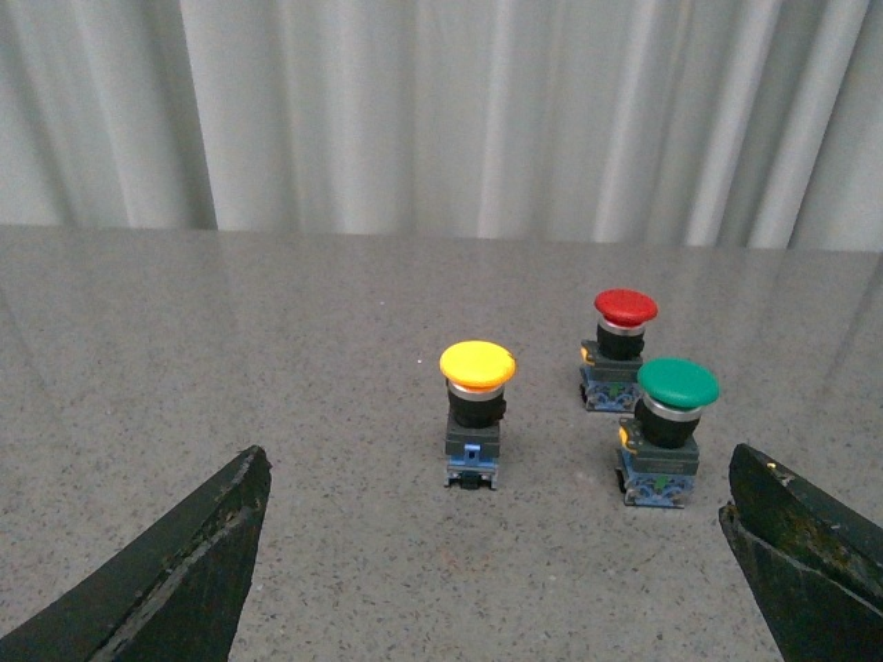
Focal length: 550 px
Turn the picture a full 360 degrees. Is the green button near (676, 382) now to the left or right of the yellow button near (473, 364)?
right
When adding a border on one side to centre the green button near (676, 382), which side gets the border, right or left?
right
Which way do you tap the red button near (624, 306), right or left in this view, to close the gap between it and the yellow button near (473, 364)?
left
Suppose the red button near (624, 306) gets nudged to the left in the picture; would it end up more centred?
yes
